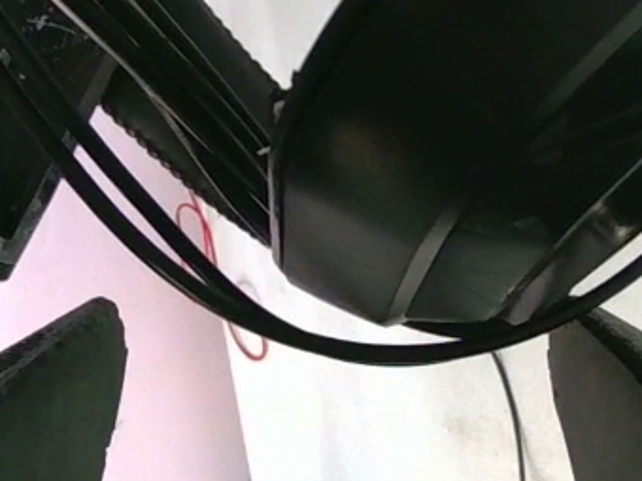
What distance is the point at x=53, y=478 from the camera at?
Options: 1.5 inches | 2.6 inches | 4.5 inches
4.5 inches
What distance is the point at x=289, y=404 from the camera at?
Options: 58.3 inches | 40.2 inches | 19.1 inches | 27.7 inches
27.7 inches
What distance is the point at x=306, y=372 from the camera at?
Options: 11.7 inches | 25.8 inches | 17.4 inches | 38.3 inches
25.8 inches
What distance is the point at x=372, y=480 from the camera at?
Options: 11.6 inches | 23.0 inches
23.0 inches
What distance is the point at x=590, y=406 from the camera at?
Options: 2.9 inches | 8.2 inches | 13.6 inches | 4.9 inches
4.9 inches
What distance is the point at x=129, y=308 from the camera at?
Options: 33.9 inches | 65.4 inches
33.9 inches
